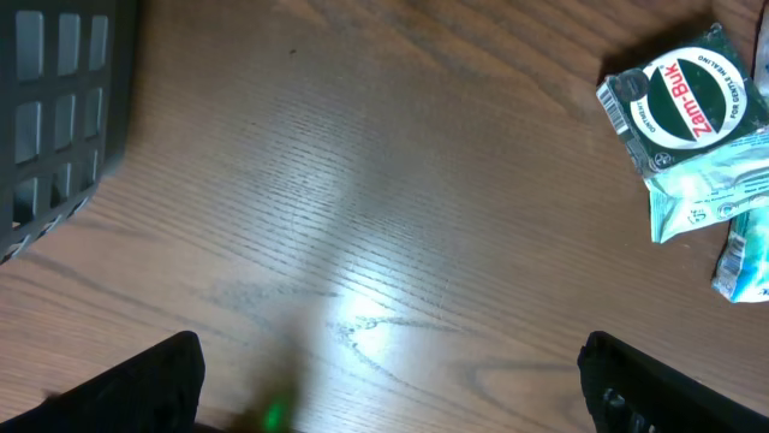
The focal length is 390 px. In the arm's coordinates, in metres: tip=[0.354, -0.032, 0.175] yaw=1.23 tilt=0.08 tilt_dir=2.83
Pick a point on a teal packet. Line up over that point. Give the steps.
Teal packet: pixel (740, 282)
Spot straight below the gripper: (386, 169)
Error right in the picture ~ 0.242 m
Error up in the picture ~ -0.070 m
Picture right, in the arm's axes = (cos(yaw), sin(yaw)) = (cos(1.23), sin(1.23)) = (0.334, 0.942)
Picture up, in the arm's axes = (-sin(yaw), cos(yaw)) = (-0.942, 0.334)
Move = error right * picture right + error up * picture up = 0.242 * (0.334, 0.942) + (-0.070) * (-0.942, 0.334) = (0.147, 0.205) m
Goal = tip + move = (0.354, -0.032) + (0.147, 0.205) = (0.501, 0.173) m
Distance to move = sqrt(0.147**2 + 0.205**2) = 0.252 m
Already lined up (within 0.02 m)? 0.252 >= 0.02, so no
